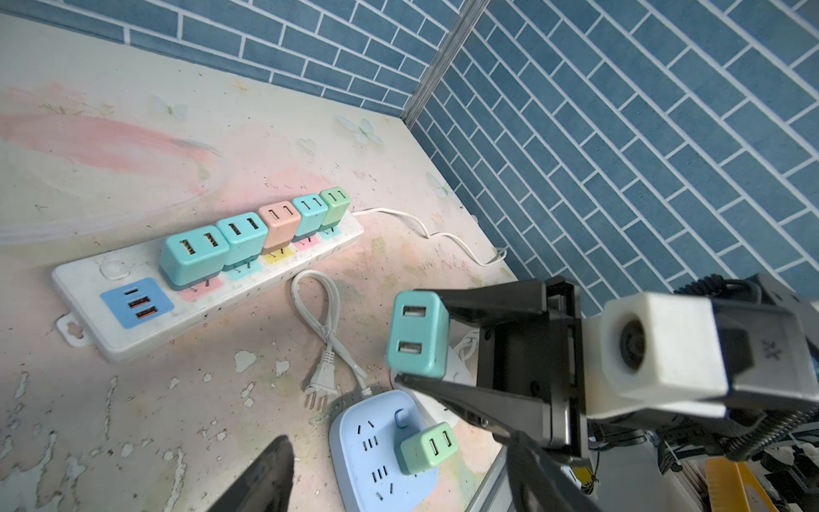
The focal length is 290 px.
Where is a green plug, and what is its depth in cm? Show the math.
Location: (428, 450)
Endpoints: (398, 462), (455, 437)
Apparent size = sqrt((455 - 398)^2 + (462 - 437)^2) = 62 px
Physical size: about 5.8 cm
Distance from the camera = focal length * physical size / apparent size = 290 * 5.8 / 62 = 27.1 cm
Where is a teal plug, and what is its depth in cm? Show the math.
Location: (416, 327)
Endpoints: (390, 329), (448, 336)
Apparent size = sqrt((448 - 390)^2 + (336 - 329)^2) = 58 px
Physical size: about 3.1 cm
Distance from the camera = focal length * physical size / apparent size = 290 * 3.1 / 58 = 15.5 cm
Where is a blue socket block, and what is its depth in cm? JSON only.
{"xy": [363, 457], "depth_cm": 26.5}
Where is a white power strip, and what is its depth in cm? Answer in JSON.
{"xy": [88, 284], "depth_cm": 21.9}
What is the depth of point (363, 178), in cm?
56.1
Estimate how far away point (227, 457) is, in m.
0.236
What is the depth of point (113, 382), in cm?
22.1
